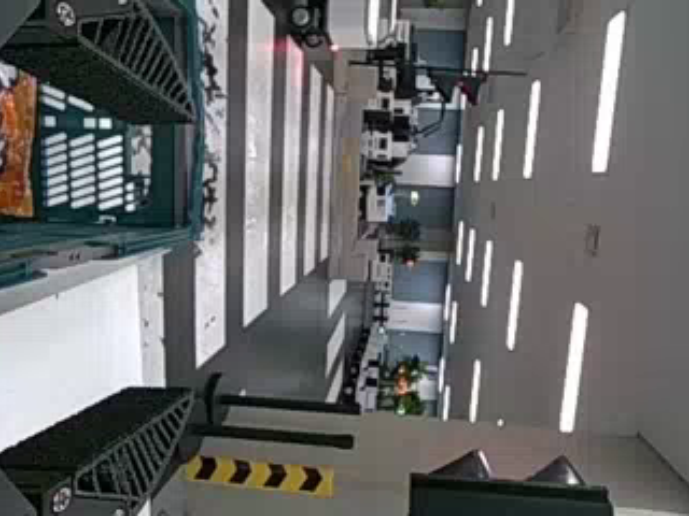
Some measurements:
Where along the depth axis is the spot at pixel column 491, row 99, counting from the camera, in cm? Somewhere near 894.9 cm.
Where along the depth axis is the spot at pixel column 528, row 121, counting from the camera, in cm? Somewhere near 626.7 cm.
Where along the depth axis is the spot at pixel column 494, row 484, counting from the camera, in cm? Somewhere near 166.0 cm.
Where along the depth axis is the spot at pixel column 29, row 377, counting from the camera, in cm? Somewhere near 45.9 cm.
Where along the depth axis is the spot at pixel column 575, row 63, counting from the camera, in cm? Somewhere near 455.4 cm.
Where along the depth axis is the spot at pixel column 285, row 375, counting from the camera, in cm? Somewhere near 461.4 cm.
